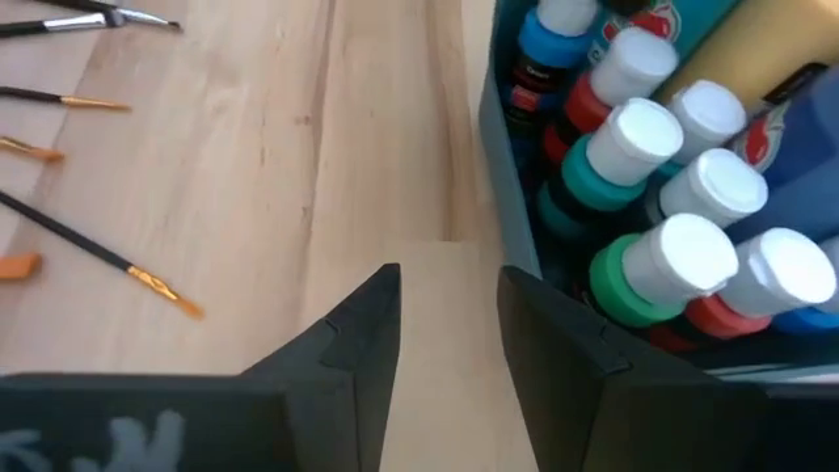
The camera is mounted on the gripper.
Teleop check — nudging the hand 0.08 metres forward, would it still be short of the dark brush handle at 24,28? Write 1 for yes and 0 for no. 1
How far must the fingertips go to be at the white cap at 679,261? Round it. Around 3 inches to the white cap at 679,261.
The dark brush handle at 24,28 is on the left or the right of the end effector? It's left for the dark brush handle at 24,28.
